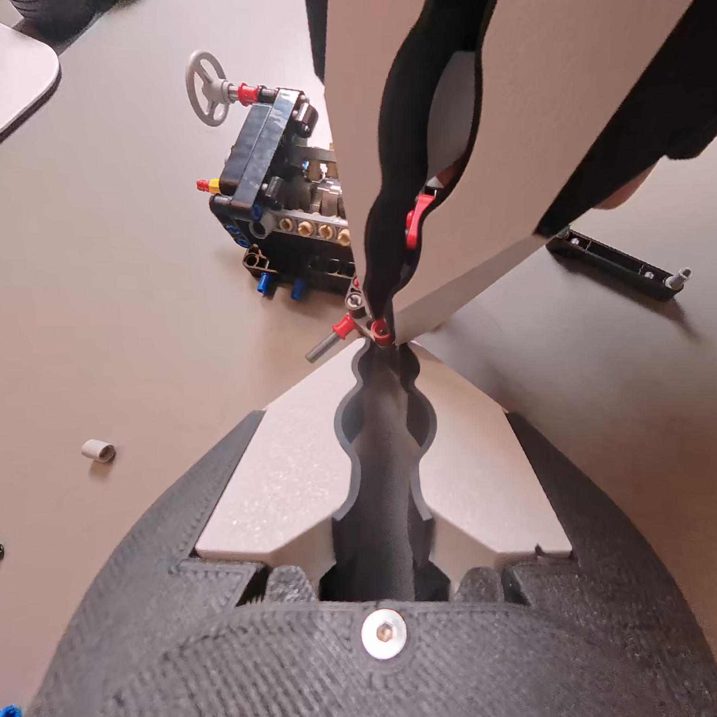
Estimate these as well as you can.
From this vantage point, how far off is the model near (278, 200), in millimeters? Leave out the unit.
135

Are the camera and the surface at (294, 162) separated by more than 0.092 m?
yes

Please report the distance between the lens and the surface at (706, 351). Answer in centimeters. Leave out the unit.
13.9

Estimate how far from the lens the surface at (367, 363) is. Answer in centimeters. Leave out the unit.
12.7

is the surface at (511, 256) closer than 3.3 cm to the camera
no

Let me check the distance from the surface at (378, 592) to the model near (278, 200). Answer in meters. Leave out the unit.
0.141

